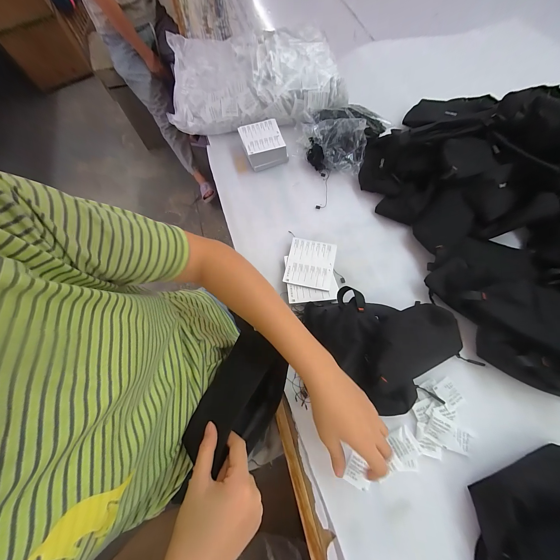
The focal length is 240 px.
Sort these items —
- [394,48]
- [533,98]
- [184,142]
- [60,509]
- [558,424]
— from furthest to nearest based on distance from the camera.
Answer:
[184,142] → [394,48] → [533,98] → [558,424] → [60,509]

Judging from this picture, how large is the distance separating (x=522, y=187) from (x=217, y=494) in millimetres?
679

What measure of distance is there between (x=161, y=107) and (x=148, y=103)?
64mm

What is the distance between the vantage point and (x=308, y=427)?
14.96 inches

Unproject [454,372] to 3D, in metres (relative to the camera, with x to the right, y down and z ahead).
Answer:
(0.292, 0.154, 0.400)

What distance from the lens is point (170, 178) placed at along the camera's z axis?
6.226 feet

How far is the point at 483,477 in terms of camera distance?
1.123 ft

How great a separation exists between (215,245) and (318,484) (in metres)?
0.381

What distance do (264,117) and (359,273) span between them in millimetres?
445

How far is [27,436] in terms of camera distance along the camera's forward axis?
0.162 metres

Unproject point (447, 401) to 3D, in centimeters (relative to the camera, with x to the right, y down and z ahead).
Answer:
(26.6, 19.3, 37.9)

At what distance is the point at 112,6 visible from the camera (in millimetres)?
1036

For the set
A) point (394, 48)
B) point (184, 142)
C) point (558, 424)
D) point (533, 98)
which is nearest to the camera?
point (558, 424)

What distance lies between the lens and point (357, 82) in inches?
34.90

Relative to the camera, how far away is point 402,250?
1.599 feet

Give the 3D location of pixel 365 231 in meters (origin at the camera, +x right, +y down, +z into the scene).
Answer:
(0.183, -0.104, 0.512)

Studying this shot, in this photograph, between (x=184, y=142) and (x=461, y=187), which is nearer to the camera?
(x=461, y=187)

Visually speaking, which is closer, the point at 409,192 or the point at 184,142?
the point at 409,192

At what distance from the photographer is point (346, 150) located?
53.3 cm

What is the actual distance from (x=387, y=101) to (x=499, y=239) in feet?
2.752

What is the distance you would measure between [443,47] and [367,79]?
23.0cm

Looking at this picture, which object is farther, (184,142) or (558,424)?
(184,142)

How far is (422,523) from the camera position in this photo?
33.4 cm
